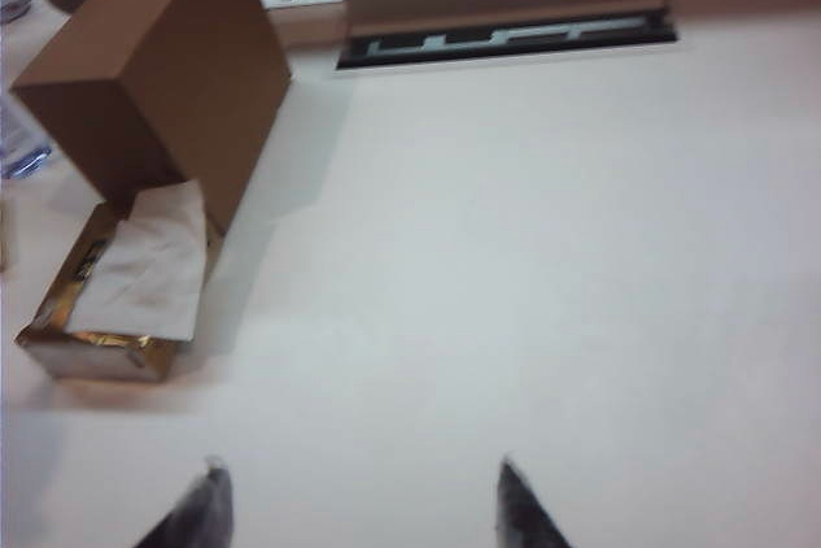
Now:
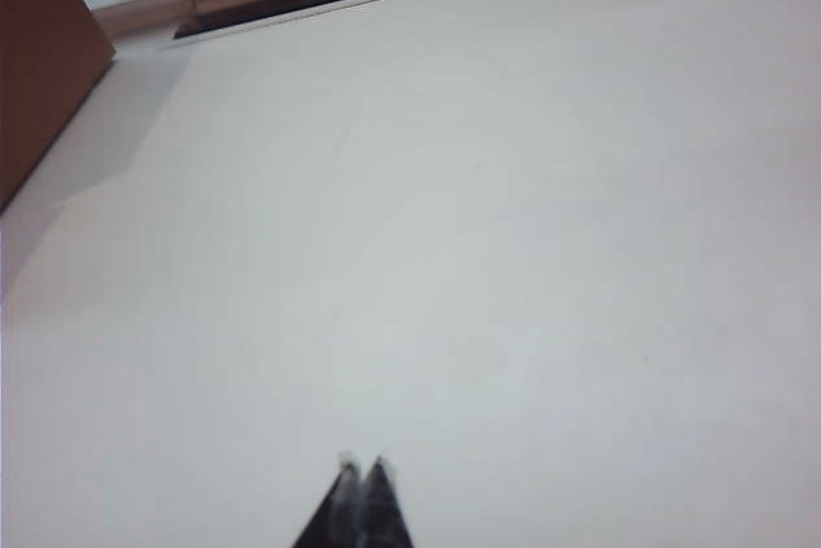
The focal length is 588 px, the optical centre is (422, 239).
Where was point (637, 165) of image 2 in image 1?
[671, 288]
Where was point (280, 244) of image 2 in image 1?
[429, 294]
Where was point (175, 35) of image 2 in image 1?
[338, 64]
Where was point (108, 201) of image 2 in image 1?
[308, 228]
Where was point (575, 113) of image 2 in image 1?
[638, 230]
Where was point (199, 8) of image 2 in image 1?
[352, 31]
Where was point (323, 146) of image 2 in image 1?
[458, 214]
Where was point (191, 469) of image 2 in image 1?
[384, 437]
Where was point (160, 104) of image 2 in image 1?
[334, 140]
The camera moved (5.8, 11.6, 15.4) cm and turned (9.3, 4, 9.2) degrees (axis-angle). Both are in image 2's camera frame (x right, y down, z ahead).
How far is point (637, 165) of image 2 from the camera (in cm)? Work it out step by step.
Match in image 1: (671, 288)
Lens distortion: small
Corrected for the turn = (671, 288) rotated by (-9.3, -4, -9.2) degrees = (641, 346)
Disparity in y = 346 - 165 = 181 px
Pixels from centre = 346 - 239 = 107 px
Depth = (focal length · move down - pixels from centre · move ahead) / disparity = (588 · 11.6 - 107 · 15.4) / 181 = (6820.8 - 1647.8) / 181 = 5173 / 181 = 28.6 cm
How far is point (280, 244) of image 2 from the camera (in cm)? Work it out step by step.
Match in image 1: (429, 294)
Lens distortion: small
Corrected for the turn = (429, 294) rotated by (-9.3, -4, -9.2) degrees = (404, 394)
Disparity in y = 394 - 244 = 150 px
Pixels from centre = 394 - 239 = 155 px
Depth = (focal length · move down - pixels from centre · move ahead) / disparity = (588 · 11.6 - 155 · 15.4) / 150 = (6820.8 - 2387) / 150 = 4433.8 / 150 = 29.6 cm
